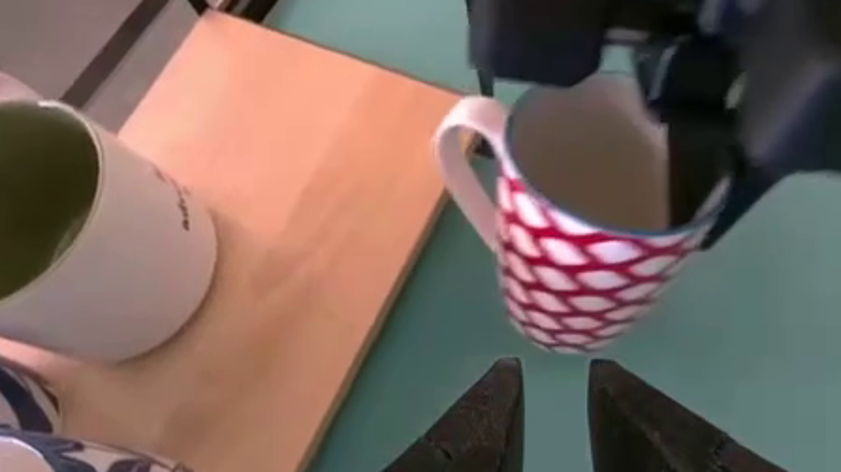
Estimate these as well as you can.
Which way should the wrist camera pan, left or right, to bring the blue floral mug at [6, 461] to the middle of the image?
left
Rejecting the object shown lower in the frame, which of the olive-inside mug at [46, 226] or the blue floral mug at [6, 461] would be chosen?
the olive-inside mug
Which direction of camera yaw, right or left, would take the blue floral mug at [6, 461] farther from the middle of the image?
right
